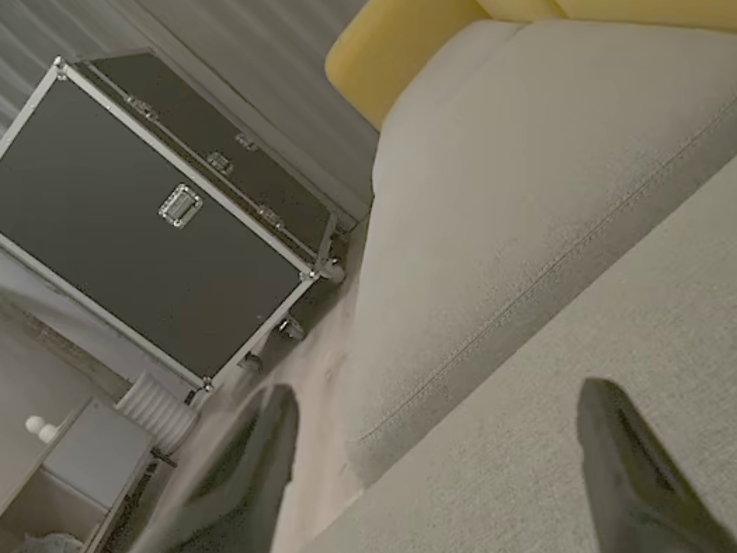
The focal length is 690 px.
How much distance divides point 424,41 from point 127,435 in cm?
202.7

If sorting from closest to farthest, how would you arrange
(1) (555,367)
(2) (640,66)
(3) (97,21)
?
(1) (555,367), (2) (640,66), (3) (97,21)

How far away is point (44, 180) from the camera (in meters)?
2.674

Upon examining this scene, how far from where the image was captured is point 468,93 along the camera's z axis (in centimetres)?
140.9

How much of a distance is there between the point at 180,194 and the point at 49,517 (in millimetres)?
1357

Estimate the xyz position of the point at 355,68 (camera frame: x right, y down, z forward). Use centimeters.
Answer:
(-4.3, -78.7, 274.7)

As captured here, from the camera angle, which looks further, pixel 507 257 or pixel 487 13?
pixel 487 13

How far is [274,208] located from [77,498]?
1.382m

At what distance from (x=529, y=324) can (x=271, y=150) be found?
123.57 inches

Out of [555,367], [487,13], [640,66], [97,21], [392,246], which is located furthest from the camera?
[97,21]

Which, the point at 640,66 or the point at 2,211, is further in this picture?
the point at 2,211

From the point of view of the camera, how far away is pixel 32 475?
2635 millimetres

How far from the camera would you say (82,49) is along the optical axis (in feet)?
11.964

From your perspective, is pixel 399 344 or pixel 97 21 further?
pixel 97 21

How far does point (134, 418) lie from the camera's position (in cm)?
329.1

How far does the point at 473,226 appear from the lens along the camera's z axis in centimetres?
71.8

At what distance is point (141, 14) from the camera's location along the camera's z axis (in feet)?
11.714

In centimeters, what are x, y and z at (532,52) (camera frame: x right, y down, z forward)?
(28.0, -37.8, 119.8)

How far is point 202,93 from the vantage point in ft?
11.564

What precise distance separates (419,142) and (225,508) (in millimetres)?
1376

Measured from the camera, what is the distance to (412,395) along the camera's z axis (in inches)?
25.12

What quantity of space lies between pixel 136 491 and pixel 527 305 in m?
3.066

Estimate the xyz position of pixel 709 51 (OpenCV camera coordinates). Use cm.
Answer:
(30.2, -20.0, 61.1)
